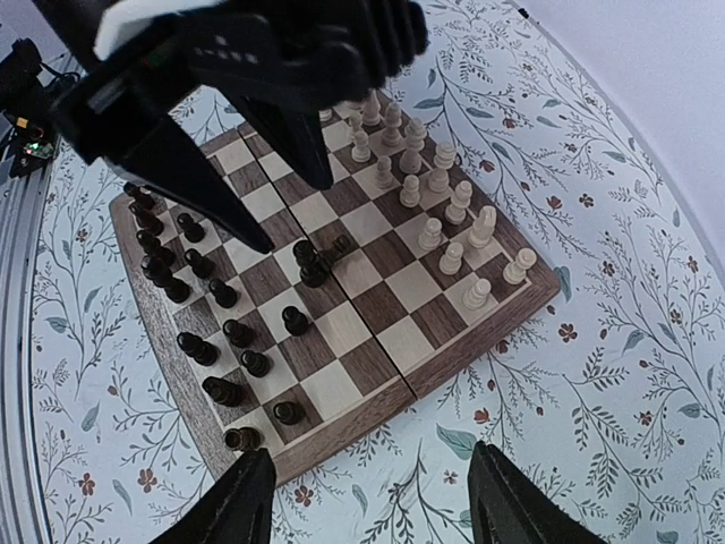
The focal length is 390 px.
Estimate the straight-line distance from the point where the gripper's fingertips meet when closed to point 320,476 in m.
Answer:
0.175

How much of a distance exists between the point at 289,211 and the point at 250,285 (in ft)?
0.217

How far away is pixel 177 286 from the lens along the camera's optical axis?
0.254 metres

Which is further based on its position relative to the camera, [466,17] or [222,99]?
[466,17]

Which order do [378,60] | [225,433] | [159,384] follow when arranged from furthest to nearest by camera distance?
[159,384] → [225,433] → [378,60]

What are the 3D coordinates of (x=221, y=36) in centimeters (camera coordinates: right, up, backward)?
(-2.8, 4.6, -6.3)

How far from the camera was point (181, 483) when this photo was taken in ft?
0.763

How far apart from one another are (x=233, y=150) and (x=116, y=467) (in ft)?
0.949

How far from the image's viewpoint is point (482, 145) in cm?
36.1

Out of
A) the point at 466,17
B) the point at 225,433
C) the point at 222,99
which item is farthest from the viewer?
the point at 466,17

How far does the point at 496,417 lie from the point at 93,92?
29.2cm

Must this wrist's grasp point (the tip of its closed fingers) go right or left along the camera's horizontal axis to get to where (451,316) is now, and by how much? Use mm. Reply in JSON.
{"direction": "right", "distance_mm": 59}

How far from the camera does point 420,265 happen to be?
27.8 cm

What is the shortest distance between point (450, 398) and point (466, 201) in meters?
0.142

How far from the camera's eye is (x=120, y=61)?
89 millimetres

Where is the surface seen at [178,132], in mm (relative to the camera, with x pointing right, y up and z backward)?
(-61, 45, -112)

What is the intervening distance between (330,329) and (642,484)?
28.7 cm

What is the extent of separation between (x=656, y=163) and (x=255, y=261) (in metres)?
0.460

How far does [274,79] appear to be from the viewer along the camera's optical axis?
6.5 cm

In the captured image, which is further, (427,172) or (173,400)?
(427,172)

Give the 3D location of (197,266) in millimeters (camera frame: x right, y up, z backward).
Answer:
(-122, 2, -265)

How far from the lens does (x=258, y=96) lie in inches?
2.91

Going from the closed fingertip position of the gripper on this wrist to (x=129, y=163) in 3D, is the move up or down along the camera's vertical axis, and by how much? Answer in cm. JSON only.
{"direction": "up", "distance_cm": 8.6}

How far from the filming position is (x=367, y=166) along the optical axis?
317mm

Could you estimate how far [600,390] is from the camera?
261 millimetres

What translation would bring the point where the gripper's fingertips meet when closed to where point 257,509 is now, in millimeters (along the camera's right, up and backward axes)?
(-29, -9, 10)

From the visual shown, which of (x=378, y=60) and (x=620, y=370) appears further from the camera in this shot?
(x=620, y=370)
